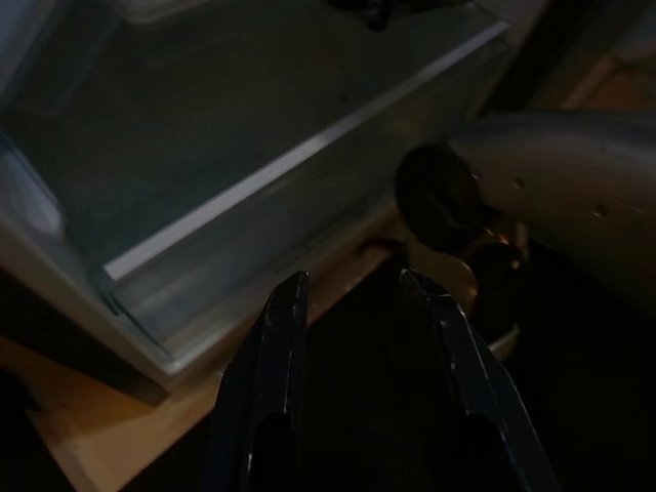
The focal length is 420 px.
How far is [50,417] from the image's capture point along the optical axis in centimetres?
50.6

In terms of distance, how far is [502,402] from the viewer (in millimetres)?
69

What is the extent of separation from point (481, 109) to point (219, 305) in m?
0.414

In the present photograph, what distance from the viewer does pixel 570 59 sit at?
1.441ft

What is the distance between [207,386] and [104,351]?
23.4 cm

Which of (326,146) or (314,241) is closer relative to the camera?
(326,146)

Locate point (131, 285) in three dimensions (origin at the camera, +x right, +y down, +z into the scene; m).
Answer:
(-0.143, 0.029, 0.299)

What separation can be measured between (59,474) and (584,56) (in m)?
0.736

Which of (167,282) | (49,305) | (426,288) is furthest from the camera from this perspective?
(167,282)

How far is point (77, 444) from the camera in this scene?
1.625 ft

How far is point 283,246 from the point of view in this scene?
17.98 inches

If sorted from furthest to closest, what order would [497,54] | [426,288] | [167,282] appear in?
[497,54] → [167,282] → [426,288]

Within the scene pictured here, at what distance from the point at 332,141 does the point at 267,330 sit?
28.1 cm

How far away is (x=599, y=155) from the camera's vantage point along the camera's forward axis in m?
0.213

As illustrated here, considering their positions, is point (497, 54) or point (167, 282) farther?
point (497, 54)

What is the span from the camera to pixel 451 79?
42.2 cm

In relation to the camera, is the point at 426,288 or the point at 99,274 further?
the point at 99,274

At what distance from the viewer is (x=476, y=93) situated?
495 millimetres

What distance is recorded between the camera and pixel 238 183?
1.020 ft

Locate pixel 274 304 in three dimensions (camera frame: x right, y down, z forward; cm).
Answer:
(-1.2, 1.3, 8.8)

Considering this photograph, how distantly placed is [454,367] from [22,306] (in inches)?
9.79

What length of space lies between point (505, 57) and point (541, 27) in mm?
45

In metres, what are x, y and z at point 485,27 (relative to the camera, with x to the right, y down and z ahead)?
(0.163, -0.231, 0.440)
